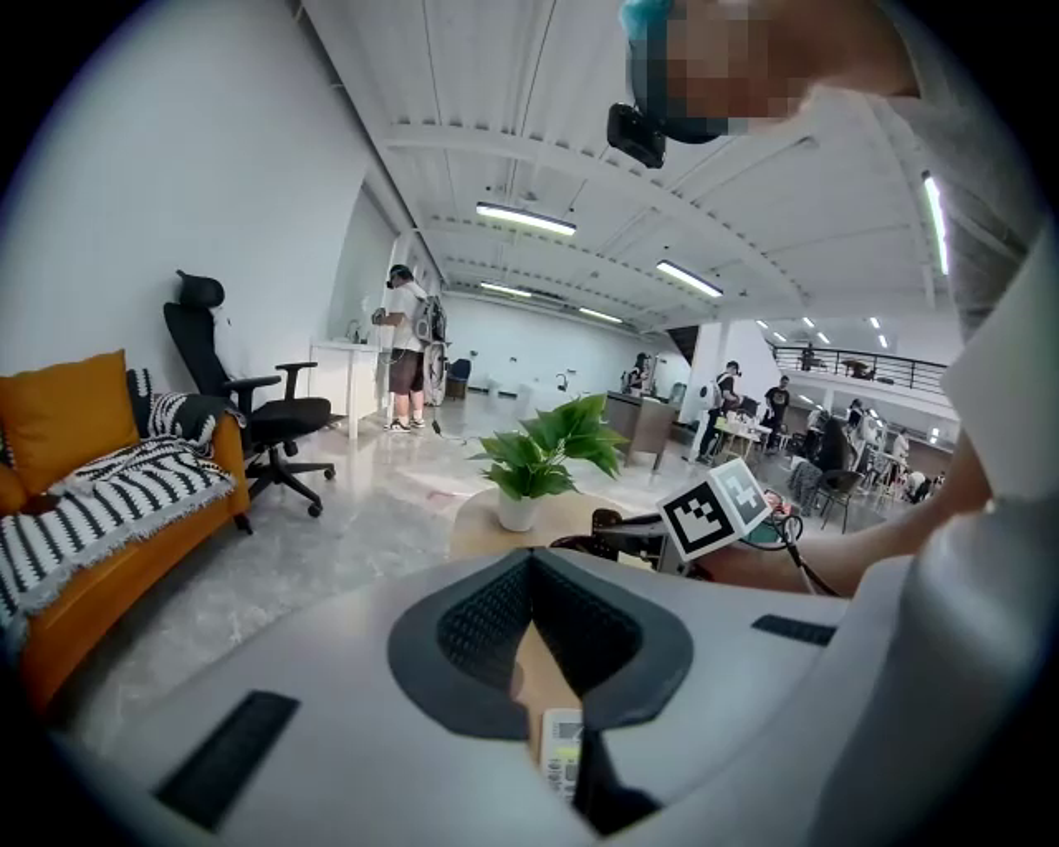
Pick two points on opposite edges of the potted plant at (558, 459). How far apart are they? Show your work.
Actual size ≈ 26.2 cm
Opposite edges: (498, 487), (614, 433)
Size in the image = √((614 - 498)² + (487 - 433)²) = 128 px
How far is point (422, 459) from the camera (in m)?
1.86
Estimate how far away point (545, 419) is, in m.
0.41
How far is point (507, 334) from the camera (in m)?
5.00
